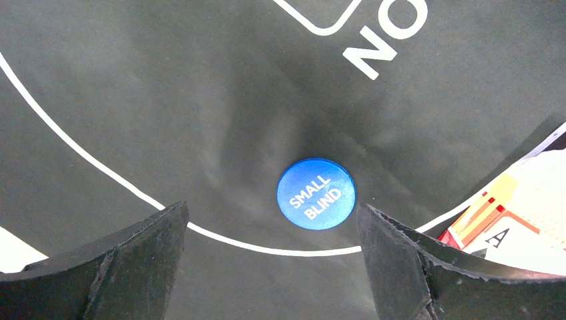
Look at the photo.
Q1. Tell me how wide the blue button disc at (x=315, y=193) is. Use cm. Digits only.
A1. 4.9

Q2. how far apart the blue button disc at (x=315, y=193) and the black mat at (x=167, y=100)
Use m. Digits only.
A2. 0.106

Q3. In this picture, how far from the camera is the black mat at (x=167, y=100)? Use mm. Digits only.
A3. 171

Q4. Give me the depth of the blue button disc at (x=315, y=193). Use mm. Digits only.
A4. 177

